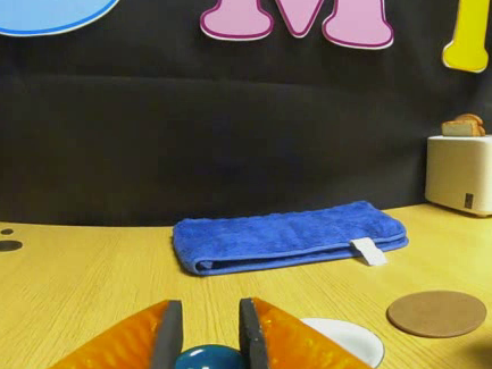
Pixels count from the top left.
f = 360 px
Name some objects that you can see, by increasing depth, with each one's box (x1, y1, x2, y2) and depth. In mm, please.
- white plate: [301, 318, 384, 368], 171 mm
- brown round coaster: [386, 291, 486, 338], 247 mm
- blue towel: [173, 201, 408, 276], 462 mm

